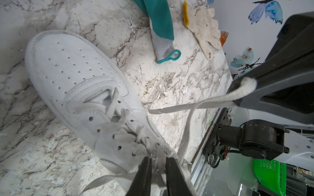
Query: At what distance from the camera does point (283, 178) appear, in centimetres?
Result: Its depth is about 51.7 centimetres.
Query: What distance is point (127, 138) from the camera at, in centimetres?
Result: Close to 10.9 centimetres.
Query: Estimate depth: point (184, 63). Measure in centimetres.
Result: Looks like 30.4 centimetres.
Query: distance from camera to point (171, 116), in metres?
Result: 0.265 metres, roughly.
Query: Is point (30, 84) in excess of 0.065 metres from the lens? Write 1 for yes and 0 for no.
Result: 1
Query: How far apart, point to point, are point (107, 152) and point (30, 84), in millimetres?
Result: About 125 millimetres.
